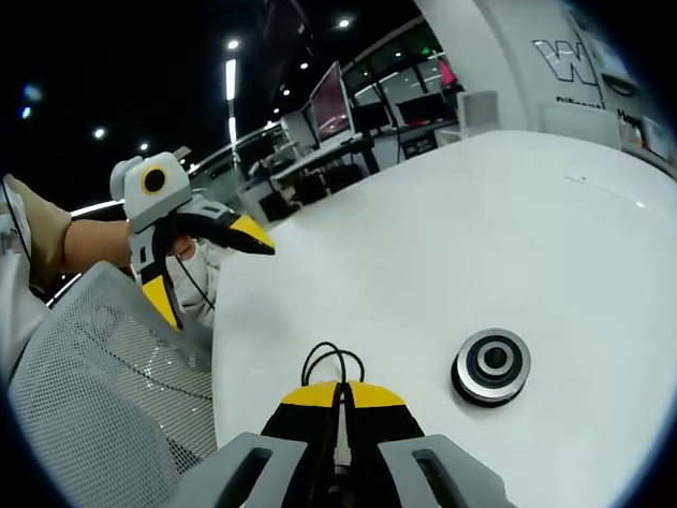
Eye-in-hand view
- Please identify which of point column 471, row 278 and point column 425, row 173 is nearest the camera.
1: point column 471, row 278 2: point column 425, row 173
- 1
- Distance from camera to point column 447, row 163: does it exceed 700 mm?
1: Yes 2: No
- 2
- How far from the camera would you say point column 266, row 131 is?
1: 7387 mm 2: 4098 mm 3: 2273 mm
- 2
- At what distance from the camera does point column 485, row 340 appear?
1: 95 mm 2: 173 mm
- 1
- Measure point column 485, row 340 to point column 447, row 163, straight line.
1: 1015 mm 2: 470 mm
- 2
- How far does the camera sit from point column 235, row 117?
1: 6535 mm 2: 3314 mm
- 2
